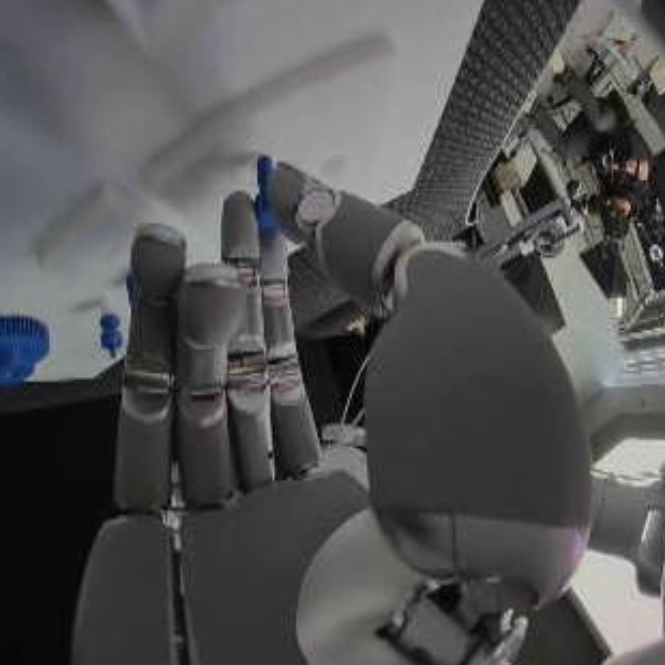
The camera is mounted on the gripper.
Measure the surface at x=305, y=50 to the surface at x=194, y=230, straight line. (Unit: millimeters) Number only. 96
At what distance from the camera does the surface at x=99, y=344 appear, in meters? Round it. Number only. 0.20
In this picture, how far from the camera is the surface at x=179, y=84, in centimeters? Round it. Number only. 7
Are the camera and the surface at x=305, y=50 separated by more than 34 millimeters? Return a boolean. true
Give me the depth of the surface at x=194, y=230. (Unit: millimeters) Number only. 141
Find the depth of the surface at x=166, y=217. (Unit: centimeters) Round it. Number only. 12
